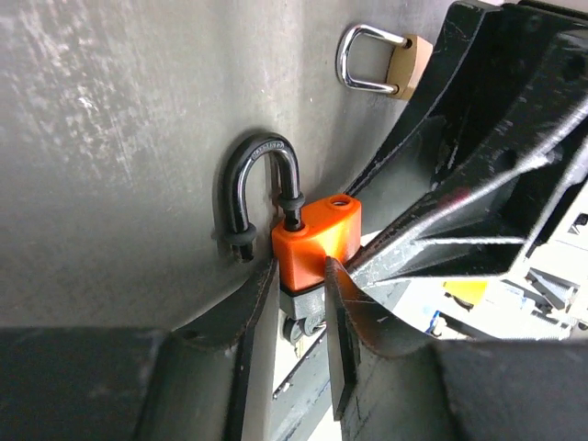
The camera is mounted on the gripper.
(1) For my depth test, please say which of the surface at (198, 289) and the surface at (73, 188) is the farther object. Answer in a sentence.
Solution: The surface at (198, 289) sits farther back.
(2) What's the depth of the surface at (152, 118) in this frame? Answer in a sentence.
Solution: The surface at (152, 118) sits about 83 mm away.
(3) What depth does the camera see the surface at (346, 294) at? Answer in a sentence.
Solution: I'd estimate 103 mm.
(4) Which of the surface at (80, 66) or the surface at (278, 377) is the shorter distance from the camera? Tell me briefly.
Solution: Should be the surface at (80, 66).
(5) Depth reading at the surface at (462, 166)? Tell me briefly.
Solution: Maybe 136 mm.
